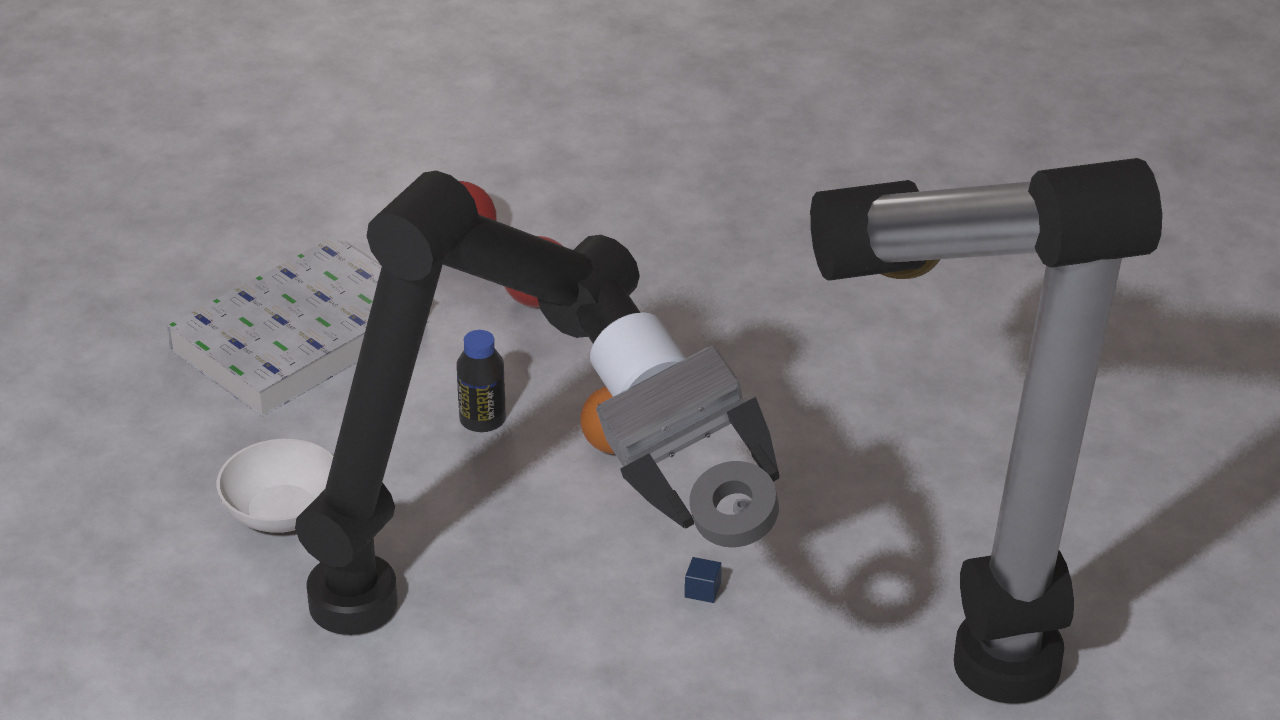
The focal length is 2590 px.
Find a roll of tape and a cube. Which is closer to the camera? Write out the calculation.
Roll of tape: pixel (740, 523), depth: about 203.3 cm
Cube: pixel (703, 579), depth: about 238.2 cm
Comparison: 203.3 < 238.2
Answer: roll of tape
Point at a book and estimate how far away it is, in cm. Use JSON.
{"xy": [283, 327], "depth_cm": 266.4}
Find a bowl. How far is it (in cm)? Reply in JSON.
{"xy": [273, 482], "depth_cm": 251.7}
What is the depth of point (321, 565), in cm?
238.5
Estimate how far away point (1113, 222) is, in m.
1.922
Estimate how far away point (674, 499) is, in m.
2.061
